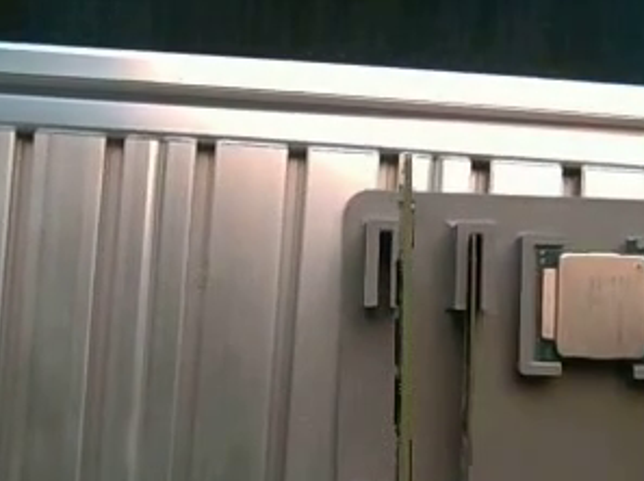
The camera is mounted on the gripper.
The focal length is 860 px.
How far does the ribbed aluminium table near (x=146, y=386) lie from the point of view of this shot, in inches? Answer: 14.6
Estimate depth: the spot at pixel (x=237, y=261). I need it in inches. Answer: 14.6
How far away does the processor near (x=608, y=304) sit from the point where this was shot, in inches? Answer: 13.5
